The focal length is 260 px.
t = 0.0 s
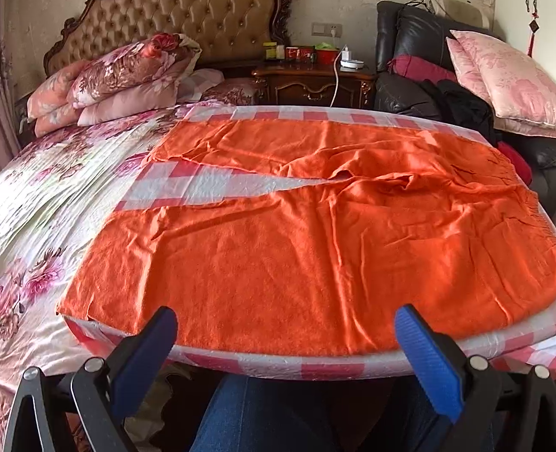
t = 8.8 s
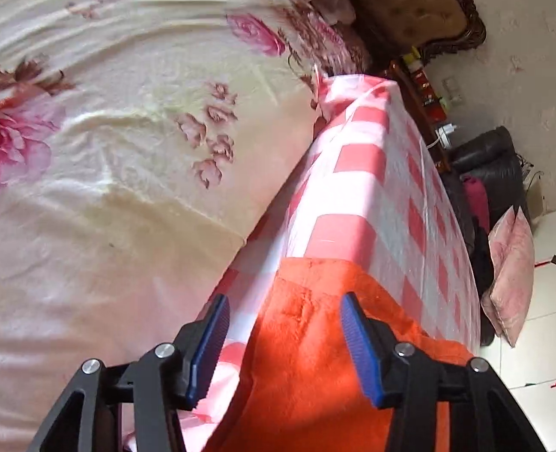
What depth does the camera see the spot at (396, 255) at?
213mm.
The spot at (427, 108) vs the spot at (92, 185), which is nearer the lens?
The spot at (92, 185).
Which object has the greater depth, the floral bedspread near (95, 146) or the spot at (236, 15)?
The spot at (236, 15).
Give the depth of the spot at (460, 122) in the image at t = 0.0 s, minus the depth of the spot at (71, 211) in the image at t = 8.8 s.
543mm.
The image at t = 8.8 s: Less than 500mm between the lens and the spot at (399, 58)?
Nope.
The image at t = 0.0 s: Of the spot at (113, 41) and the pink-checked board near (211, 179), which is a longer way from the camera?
The spot at (113, 41).
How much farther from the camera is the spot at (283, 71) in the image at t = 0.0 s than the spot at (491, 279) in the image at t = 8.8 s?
219mm.
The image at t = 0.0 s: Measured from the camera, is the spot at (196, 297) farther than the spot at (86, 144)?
Nope.
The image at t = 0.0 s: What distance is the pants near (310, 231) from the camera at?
304mm.
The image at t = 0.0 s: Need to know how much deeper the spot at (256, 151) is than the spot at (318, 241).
155mm.
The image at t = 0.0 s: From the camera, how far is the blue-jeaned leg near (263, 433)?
226mm.
